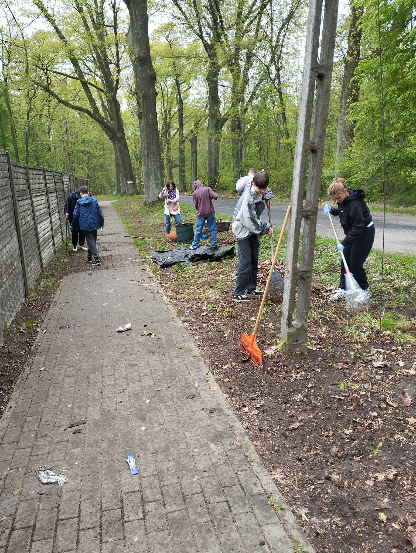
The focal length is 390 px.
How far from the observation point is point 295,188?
12.8 feet

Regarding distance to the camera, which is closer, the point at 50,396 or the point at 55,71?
the point at 50,396

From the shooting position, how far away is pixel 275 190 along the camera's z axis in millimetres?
30156

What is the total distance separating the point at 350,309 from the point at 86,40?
24198 millimetres

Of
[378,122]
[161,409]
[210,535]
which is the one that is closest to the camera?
[210,535]

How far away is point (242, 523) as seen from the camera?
7.88ft

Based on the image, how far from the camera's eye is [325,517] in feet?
8.09

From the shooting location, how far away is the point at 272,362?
4324 mm

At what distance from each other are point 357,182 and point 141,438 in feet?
62.3

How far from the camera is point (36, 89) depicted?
24.8 m

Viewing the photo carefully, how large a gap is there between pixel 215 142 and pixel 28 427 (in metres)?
29.4

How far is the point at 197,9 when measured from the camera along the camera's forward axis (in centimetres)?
2481

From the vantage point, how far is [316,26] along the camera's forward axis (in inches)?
137

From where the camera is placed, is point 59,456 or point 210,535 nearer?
point 210,535

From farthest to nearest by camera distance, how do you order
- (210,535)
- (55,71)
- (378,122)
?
(55,71) > (378,122) > (210,535)

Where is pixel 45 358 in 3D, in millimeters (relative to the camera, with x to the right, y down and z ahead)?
(-1945, 986, 4711)

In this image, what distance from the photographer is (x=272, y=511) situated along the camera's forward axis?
8.16ft

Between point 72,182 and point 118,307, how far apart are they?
43.7ft

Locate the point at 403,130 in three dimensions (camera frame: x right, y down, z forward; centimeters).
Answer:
(785, -586, 1573)

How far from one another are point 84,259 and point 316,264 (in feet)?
21.4

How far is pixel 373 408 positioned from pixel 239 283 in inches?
127

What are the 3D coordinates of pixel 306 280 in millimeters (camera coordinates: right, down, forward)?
(1043, 39, 4172)

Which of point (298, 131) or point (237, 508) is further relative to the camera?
point (298, 131)
